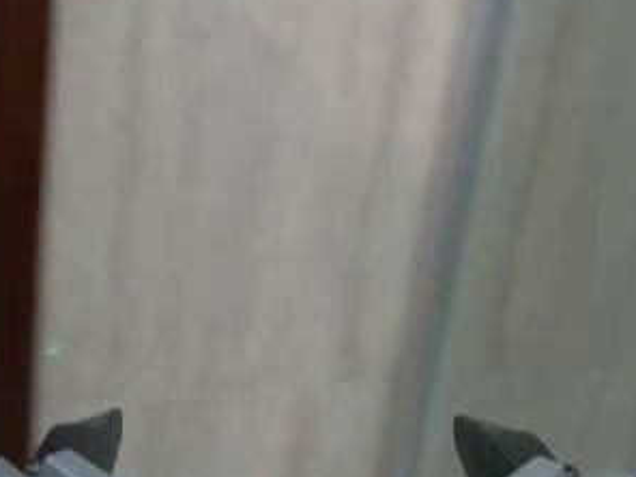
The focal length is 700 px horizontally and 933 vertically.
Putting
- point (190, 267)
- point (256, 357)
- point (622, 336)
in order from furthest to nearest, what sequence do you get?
1. point (622, 336)
2. point (256, 357)
3. point (190, 267)

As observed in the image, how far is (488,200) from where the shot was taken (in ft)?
3.328

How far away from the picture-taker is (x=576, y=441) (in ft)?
4.063

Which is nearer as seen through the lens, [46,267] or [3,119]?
[3,119]

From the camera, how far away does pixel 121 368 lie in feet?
2.790

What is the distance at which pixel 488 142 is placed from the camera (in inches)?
38.27

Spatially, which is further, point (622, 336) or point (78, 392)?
point (622, 336)

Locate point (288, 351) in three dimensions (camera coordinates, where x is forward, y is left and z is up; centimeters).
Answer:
(95.2, 4.1, -11.3)

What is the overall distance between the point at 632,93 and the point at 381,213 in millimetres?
417

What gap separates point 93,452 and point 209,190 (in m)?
0.669

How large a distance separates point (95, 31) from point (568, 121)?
26.61 inches

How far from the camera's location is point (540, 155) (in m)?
1.042

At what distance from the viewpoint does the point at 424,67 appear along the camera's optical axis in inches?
36.27

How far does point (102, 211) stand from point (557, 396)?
0.785 meters

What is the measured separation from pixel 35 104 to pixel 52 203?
9.8 cm

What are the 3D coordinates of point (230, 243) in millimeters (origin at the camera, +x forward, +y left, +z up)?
(868, 109, -4)

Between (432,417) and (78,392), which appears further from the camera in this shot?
(432,417)

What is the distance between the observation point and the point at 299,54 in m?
0.836

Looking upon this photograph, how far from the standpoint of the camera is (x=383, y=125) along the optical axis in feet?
3.011

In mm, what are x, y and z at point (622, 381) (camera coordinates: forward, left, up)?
(1247, -510, -179)

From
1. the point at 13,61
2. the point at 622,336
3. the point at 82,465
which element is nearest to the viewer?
the point at 82,465

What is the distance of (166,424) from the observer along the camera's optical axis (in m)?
0.901

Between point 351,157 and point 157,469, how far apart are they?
0.396 metres
